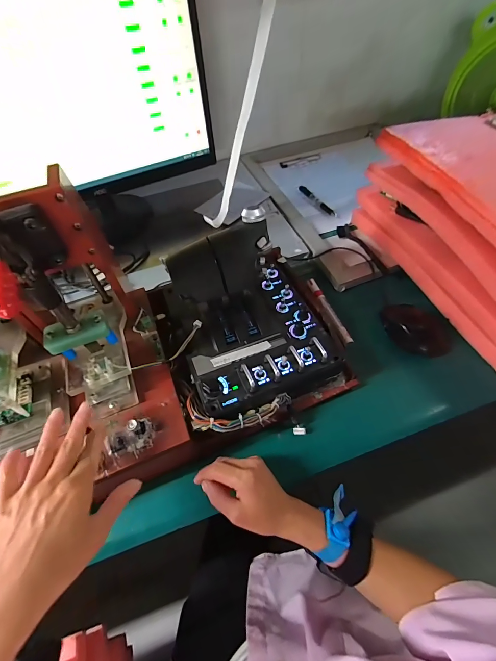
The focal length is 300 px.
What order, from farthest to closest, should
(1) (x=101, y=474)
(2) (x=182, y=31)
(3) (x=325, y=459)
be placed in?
1. (3) (x=325, y=459)
2. (2) (x=182, y=31)
3. (1) (x=101, y=474)

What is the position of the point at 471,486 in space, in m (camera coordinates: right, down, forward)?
(0.895, 0.625, 1.205)

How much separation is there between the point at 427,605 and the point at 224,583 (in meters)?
0.399

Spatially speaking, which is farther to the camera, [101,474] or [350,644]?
[350,644]

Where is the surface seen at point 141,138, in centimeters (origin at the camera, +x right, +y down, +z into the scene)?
(-20.5, -36.8, 57.6)

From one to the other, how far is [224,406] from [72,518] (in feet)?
0.549

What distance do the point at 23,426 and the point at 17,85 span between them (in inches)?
22.81

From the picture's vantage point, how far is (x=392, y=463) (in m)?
1.374

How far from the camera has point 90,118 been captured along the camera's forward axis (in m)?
0.559

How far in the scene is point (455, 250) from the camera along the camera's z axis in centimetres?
41.7

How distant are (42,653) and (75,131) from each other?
0.734 m

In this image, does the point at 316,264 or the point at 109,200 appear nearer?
the point at 316,264

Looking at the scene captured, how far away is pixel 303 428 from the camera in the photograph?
0.385m

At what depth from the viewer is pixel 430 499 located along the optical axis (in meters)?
1.301

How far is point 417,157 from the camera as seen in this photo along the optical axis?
1.475 feet

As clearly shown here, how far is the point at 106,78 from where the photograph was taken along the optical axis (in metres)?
0.511

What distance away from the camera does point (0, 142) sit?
21.82 inches

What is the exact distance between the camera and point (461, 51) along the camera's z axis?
0.722m

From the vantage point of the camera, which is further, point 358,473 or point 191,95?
point 358,473

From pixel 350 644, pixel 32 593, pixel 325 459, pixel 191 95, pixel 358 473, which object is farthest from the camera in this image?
pixel 358 473

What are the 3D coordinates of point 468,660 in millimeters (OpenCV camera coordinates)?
(155, 233, 212)

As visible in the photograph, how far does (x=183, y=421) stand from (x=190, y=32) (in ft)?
1.949

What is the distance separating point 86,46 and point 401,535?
189.2cm
